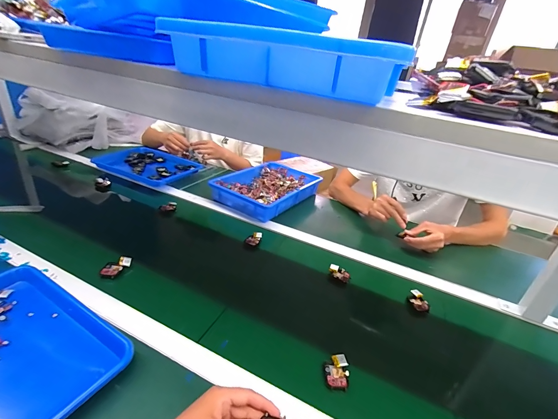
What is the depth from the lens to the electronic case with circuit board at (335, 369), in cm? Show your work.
Edge pixels: (337, 353), (337, 389)
Real size parallel to the image plane ≈ 5.8 cm
Size in the image = 389 - 353 = 36 px
Focal length ≈ 290 px
Depth = focal length · real size / size in the image = 290 · 5.8 / 36 = 46.7 cm
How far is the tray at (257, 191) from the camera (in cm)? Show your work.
Edge pixels: (222, 204), (319, 176)
Real size parallel to the image plane ≈ 36.5 cm
Size in the image = √((319 - 222)² + (204 - 176)²) = 101 px
Depth = focal length · real size / size in the image = 290 · 36.5 / 101 = 104.8 cm
